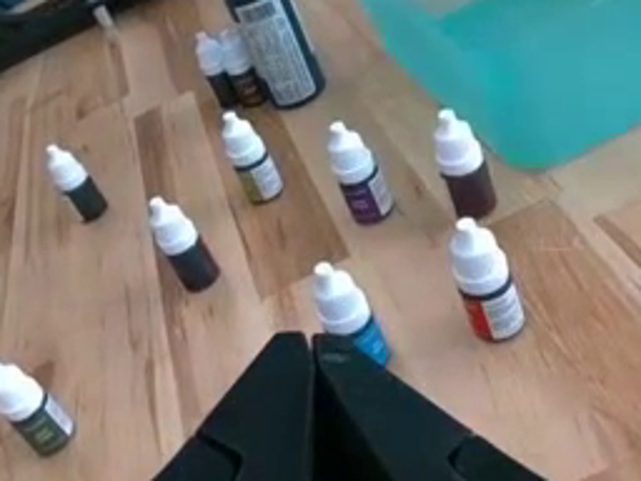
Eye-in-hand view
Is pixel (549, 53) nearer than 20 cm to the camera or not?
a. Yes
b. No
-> b.
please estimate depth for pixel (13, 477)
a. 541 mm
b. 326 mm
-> b.
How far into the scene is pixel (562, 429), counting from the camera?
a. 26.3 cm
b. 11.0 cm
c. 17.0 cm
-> a.
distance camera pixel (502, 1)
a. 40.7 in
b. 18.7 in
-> b.
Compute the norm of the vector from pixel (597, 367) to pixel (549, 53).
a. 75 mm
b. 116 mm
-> b.
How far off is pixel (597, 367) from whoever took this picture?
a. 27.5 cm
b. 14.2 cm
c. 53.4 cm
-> a.
